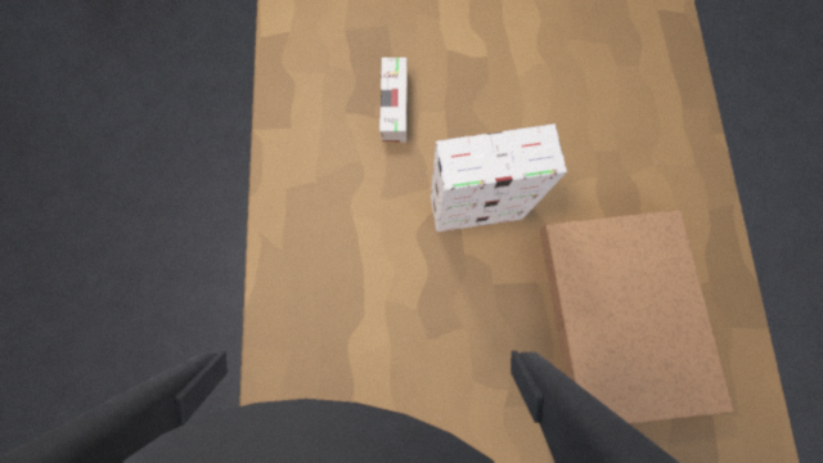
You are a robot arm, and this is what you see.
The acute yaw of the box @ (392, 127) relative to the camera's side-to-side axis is 90°.
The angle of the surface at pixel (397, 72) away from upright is 90°.
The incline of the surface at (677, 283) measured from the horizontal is 0°.
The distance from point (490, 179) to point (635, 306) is 7.9 inches.
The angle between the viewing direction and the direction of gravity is 13°.
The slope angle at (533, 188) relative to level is 90°.
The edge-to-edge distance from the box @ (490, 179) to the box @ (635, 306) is 0.8 inches.
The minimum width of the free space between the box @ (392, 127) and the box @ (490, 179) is 2.6 inches.
